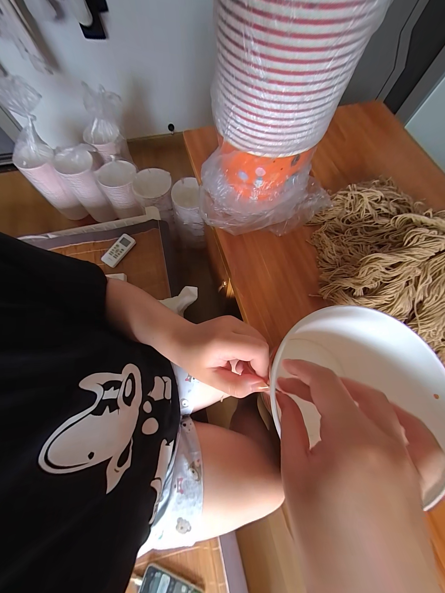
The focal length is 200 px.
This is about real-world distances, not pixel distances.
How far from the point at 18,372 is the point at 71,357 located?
0.042 m

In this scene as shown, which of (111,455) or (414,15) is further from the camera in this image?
(414,15)

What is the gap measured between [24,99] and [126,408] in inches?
44.64

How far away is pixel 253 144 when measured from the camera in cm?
26.1

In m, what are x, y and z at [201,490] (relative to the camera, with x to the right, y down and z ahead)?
(-0.044, 0.403, 0.411)

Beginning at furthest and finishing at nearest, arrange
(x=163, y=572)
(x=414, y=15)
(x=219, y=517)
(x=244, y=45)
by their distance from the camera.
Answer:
(x=414, y=15) > (x=163, y=572) > (x=219, y=517) > (x=244, y=45)

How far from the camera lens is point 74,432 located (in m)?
0.192

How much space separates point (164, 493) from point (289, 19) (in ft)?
2.231

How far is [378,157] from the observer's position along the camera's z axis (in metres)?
0.590

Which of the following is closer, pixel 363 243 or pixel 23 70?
pixel 363 243

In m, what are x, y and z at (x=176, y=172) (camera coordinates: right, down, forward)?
(-0.339, -0.909, 1.448)

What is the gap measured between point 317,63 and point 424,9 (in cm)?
93.0

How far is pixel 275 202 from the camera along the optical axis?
0.350 m

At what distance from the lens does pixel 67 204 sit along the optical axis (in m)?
0.975

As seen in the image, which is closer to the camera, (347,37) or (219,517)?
(347,37)

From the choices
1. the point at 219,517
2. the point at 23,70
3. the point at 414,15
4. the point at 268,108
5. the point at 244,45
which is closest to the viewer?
the point at 244,45

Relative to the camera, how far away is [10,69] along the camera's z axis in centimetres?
84.0

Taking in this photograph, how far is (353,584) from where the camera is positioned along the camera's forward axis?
0.089m

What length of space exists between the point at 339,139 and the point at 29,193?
1.832 metres

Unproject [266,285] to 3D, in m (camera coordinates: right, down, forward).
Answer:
(0.078, -0.020, 0.351)

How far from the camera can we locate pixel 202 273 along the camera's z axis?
108.7 centimetres

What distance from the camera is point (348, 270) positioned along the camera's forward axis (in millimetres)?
341

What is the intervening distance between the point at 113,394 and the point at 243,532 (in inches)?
23.89
